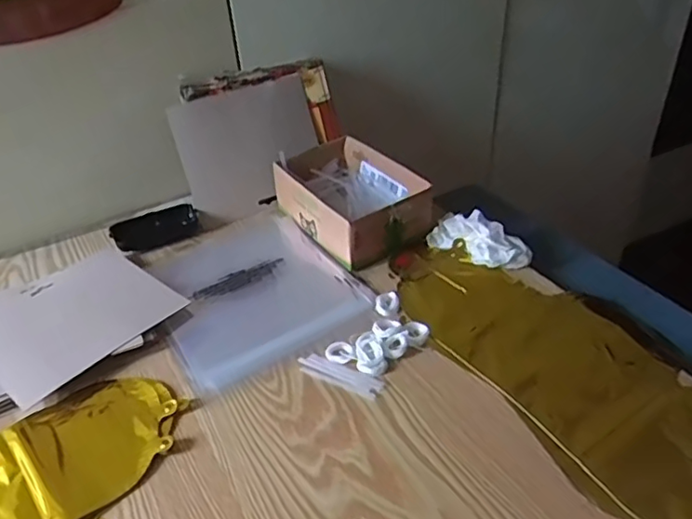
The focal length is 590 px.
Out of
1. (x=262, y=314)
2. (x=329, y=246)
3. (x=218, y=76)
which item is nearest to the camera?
(x=262, y=314)

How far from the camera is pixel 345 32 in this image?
41.95 inches

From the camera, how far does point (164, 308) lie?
2.108 ft

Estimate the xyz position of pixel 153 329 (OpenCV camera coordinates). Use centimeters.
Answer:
(-20.7, 7.6, 62.5)

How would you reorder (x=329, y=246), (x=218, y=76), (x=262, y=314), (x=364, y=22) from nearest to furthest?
(x=262, y=314)
(x=329, y=246)
(x=218, y=76)
(x=364, y=22)

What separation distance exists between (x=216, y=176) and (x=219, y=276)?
16.2cm

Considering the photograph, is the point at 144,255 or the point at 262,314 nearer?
the point at 262,314

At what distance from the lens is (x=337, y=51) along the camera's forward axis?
1095mm

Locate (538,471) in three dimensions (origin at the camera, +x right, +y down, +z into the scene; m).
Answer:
(0.155, 0.170, 0.480)

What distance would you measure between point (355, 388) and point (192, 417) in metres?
0.15

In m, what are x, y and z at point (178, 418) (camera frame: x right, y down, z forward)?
(-0.154, 0.145, 0.532)

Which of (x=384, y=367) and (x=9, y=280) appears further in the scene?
(x=9, y=280)

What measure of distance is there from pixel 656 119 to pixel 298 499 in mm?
1297

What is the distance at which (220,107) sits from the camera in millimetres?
785

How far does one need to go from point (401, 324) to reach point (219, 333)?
0.20 meters

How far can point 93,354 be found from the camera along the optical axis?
1.923ft

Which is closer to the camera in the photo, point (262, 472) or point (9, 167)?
point (262, 472)

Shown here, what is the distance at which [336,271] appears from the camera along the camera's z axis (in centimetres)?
69.2

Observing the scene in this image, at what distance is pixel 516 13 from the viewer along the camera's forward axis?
1127mm

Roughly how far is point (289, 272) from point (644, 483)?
0.41 metres

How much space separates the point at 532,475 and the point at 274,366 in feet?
0.83

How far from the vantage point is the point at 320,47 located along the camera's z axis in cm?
110.5

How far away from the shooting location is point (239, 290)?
68.2 cm
